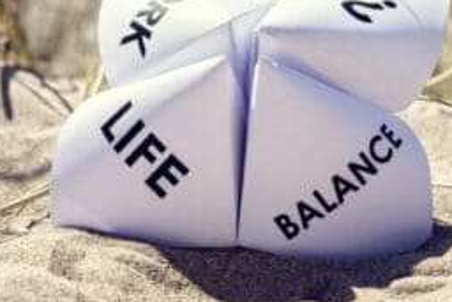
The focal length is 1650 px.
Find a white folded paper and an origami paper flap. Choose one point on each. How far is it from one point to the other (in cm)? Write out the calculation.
White folded paper: at (262, 140), depth ~ 45.6 cm
Origami paper flap: at (329, 172), depth ~ 45.8 cm
Offset in the image plane ~ 2.1 cm
Depth offset = 45.8 - 45.6 = 0.2 cm
Total distance = sqrt(offset in the image plane**2 + depth offset**2) = sqrt(2.1**2 + 0.2**2) = 2.1 cm
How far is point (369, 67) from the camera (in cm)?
46.7
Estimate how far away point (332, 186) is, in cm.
45.8
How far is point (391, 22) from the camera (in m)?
0.471
